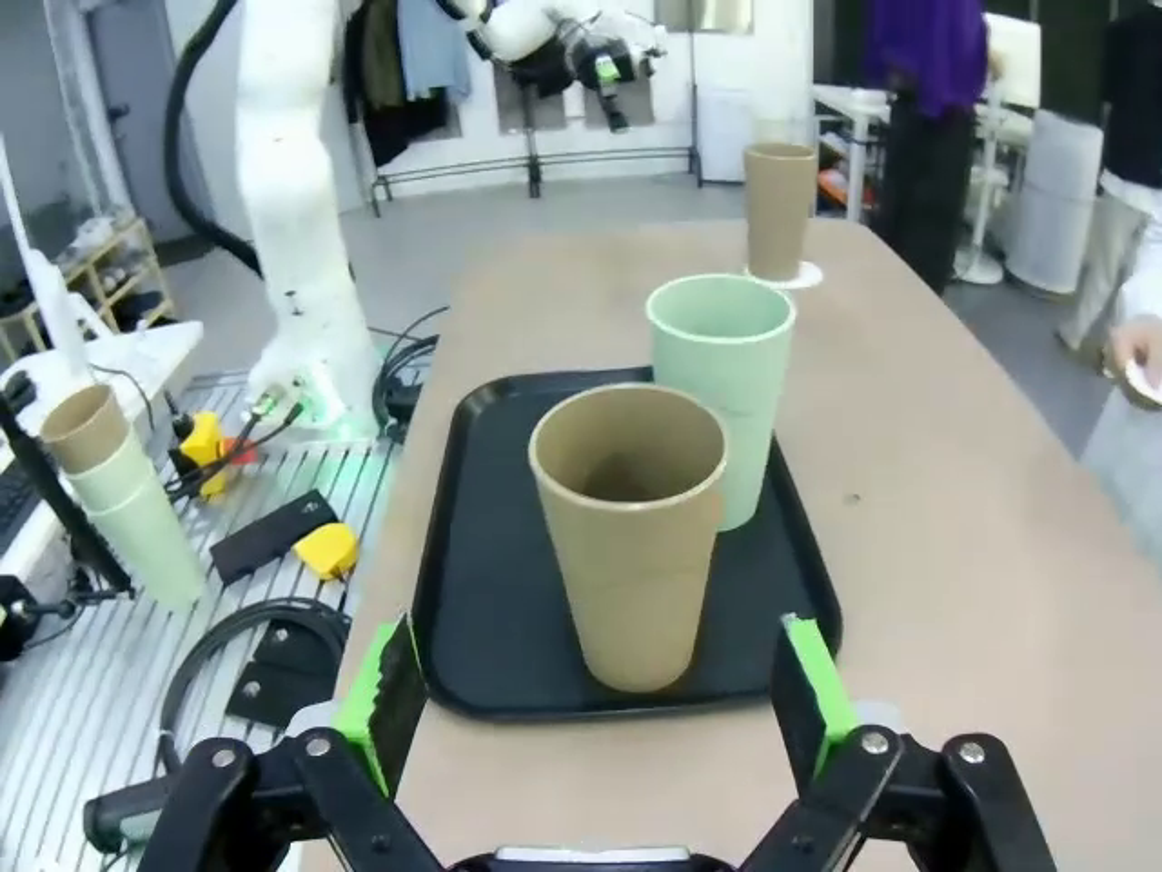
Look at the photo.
Input: which direction in depth does the tan-brown cup travel to get to the black tray at (476, 545): farther from the camera or closer to it?
Output: Farther
Input: In terms of width, is the tan-brown cup larger than 4 centimeters?
Output: Yes
